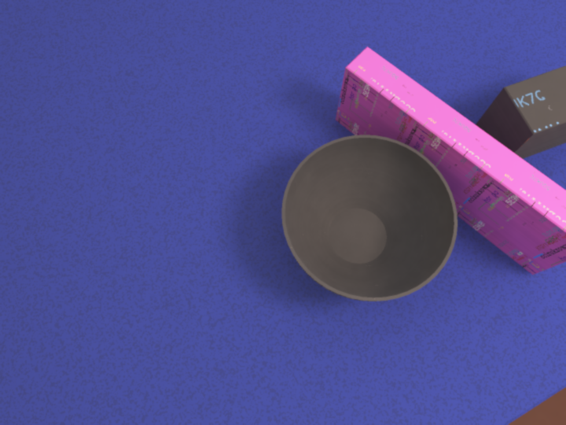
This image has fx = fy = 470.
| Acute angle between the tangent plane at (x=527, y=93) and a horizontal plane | 0° |
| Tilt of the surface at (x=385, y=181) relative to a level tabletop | 51° |
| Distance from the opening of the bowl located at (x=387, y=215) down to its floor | 5 cm |
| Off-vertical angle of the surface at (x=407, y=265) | 38° |
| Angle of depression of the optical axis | 71° |
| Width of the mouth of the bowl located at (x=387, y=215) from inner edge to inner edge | 11 cm |
